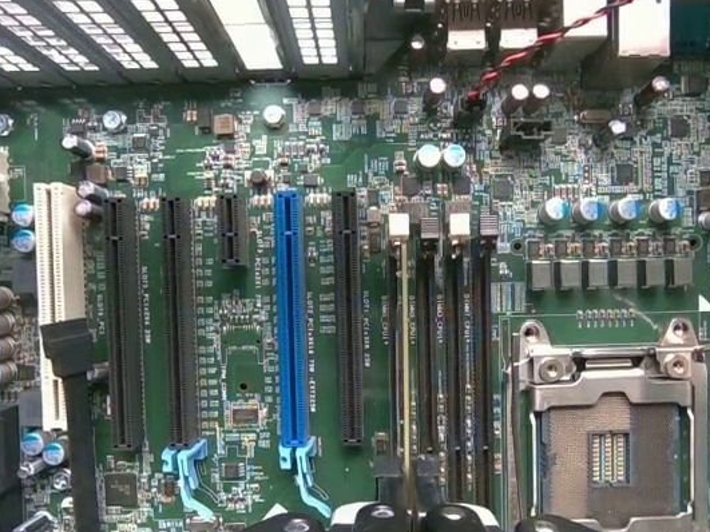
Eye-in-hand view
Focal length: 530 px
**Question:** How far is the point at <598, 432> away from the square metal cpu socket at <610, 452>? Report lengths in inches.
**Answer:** about 0.4 inches

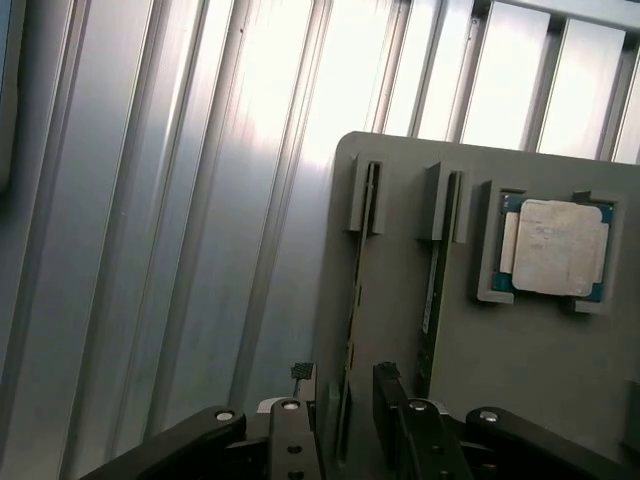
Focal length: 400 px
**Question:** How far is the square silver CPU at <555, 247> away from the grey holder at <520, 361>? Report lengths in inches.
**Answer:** about 2.3 inches

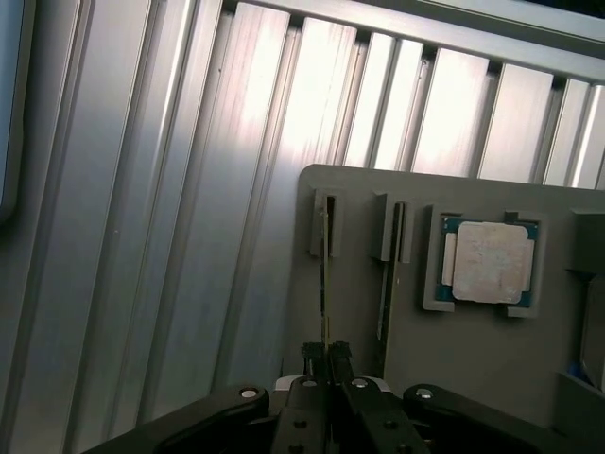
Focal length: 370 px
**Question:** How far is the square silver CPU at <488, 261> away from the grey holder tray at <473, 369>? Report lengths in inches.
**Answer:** about 2.6 inches

